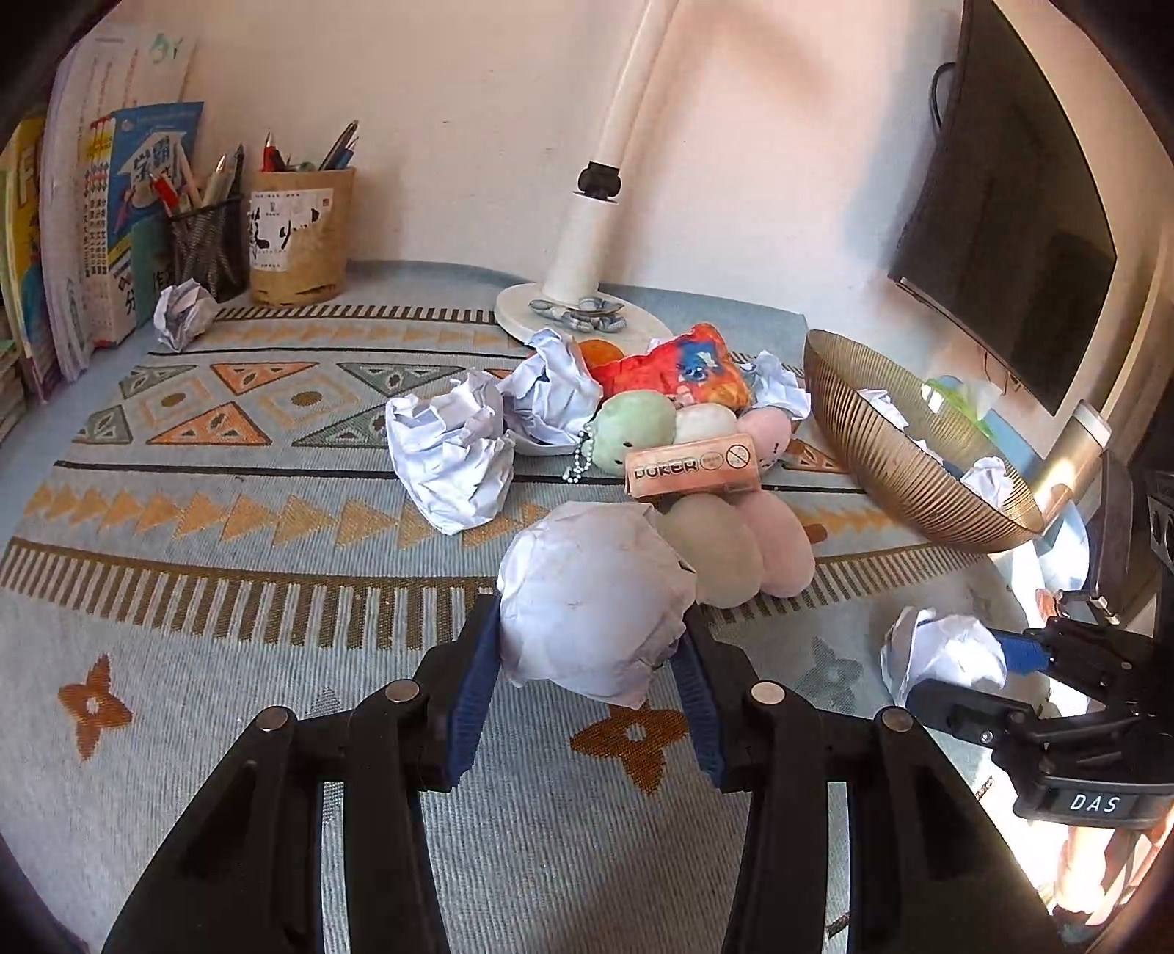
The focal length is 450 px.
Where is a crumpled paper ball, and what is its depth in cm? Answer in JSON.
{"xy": [595, 599], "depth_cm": 9.6}
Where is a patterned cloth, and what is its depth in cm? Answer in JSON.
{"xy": [221, 588], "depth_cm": 12.9}
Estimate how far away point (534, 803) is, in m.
0.111
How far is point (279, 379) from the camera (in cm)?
23.1
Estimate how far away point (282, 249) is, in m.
0.268
